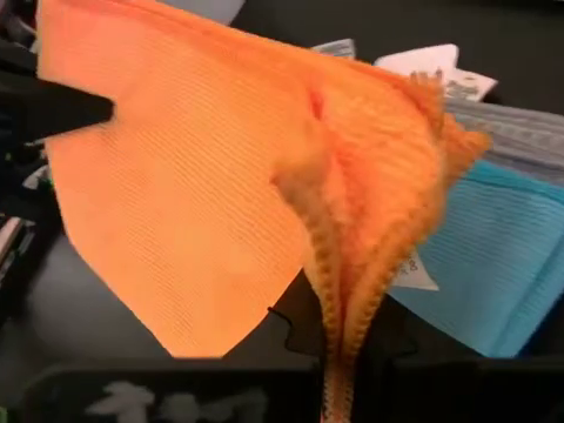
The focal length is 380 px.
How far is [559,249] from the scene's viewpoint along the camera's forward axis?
12.9cm

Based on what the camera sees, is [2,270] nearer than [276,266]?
No

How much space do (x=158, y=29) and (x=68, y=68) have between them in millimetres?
48

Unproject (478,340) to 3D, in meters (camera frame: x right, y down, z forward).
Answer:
(0.069, 0.045, 0.132)

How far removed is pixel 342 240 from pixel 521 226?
0.082 m

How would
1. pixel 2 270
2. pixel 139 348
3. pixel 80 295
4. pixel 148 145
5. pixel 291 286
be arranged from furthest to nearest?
1. pixel 2 270
2. pixel 80 295
3. pixel 139 348
4. pixel 148 145
5. pixel 291 286

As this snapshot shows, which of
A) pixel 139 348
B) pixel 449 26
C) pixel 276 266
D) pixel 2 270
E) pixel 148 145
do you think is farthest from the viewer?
pixel 2 270

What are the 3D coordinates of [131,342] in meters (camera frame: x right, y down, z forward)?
(-0.123, 0.107, 0.310)

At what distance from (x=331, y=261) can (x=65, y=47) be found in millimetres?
163

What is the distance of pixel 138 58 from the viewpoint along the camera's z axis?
0.540 ft

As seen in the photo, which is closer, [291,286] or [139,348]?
[291,286]

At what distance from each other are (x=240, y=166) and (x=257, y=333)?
8.8 centimetres

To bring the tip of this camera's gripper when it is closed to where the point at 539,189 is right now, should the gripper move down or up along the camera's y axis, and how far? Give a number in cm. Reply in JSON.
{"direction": "up", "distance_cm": 2.7}

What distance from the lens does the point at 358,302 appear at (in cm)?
7.7

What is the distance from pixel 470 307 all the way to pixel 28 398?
0.445 ft

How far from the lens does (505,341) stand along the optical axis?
132 mm

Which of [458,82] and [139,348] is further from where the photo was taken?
[139,348]

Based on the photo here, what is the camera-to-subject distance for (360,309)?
0.075 m

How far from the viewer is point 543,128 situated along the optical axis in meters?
0.150

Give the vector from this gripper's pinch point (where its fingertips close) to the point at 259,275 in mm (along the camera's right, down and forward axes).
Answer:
(-21, 4, 29)

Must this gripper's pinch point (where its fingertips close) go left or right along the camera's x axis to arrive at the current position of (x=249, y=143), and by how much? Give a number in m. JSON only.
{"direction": "left", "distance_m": 0.024}

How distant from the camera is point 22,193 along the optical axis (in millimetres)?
438

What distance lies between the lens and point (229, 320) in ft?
0.477

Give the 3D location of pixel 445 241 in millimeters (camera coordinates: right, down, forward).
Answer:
(61, 11, 142)

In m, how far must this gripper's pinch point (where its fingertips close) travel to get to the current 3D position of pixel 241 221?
0.046

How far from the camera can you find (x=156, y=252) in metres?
0.166

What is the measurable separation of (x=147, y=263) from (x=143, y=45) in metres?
0.094
